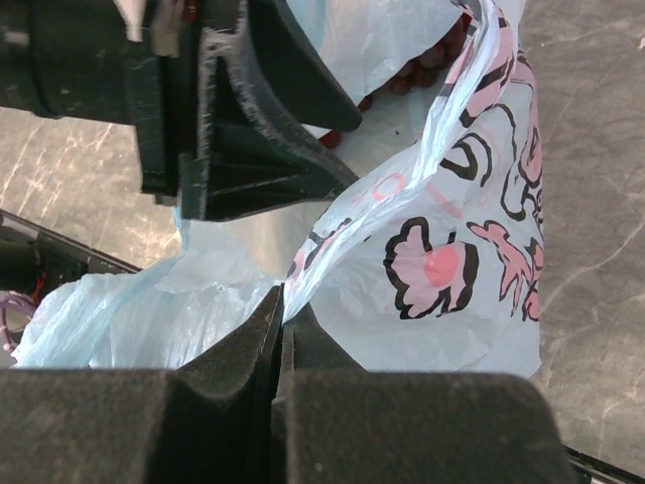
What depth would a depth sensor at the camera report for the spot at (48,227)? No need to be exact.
565 millimeters.
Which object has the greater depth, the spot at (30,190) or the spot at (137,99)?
The spot at (30,190).
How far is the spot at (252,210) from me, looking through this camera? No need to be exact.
205 millimeters.
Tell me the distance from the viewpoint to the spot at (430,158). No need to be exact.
128 millimeters.
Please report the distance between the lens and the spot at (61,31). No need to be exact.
136 millimeters.
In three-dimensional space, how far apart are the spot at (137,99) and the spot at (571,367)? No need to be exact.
311 millimeters.
